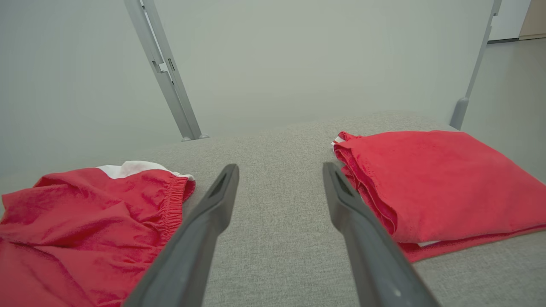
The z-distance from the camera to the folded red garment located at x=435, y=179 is 21.7 centimetres.
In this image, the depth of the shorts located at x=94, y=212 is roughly 24.5 centimetres.
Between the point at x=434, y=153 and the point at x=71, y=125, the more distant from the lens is the point at x=71, y=125.
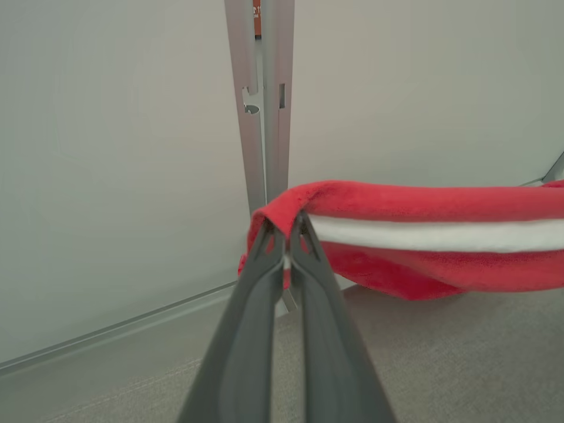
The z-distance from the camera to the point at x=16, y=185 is 31.5 centimetres.
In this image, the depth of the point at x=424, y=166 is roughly 56.2 centimetres.
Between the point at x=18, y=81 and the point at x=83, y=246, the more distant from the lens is the point at x=83, y=246.
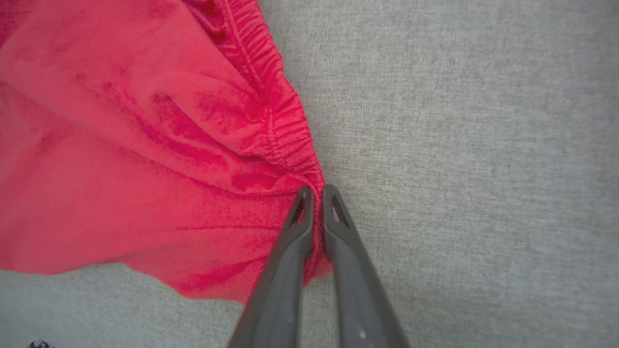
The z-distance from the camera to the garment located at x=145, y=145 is 13.2 centimetres.
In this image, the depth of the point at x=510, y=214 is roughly 9.4 centimetres.
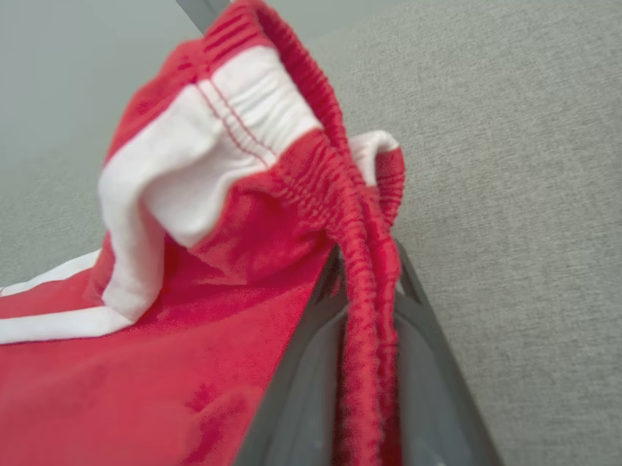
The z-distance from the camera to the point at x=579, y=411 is 10.7 centimetres.
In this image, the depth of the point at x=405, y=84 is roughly 20.9 centimetres.
